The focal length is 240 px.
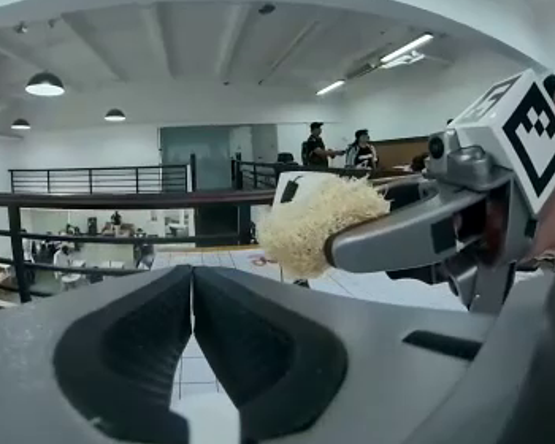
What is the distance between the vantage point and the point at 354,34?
395.2 cm

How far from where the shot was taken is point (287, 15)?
10.331 ft

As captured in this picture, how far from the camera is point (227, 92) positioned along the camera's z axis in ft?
16.978

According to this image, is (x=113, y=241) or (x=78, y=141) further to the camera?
(x=78, y=141)

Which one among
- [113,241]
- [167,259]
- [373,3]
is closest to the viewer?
[167,259]

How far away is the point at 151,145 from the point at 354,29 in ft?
16.471

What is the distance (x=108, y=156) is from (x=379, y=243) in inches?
237.59

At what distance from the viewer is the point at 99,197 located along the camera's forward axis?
3.205ft

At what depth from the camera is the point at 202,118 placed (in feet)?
16.649

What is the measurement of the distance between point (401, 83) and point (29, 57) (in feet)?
28.454

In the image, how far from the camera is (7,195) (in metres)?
0.783

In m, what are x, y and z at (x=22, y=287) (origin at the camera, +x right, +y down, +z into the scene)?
(-1.393, 0.521, 0.934)

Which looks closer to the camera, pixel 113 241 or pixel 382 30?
pixel 113 241

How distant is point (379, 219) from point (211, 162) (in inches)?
232.26

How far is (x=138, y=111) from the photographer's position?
14.794 feet

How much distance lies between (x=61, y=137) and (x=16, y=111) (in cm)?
157.6

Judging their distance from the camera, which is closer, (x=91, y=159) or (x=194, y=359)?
(x=194, y=359)

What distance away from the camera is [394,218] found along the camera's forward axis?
150 millimetres

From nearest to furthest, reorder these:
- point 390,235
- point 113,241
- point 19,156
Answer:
point 390,235
point 113,241
point 19,156

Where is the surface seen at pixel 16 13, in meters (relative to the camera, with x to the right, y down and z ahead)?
(-1.452, -1.159, 0.476)

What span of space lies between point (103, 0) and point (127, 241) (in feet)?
4.664

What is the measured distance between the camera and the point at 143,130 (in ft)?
15.360

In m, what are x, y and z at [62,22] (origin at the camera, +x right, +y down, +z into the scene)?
(-3.158, -2.989, 1.822)
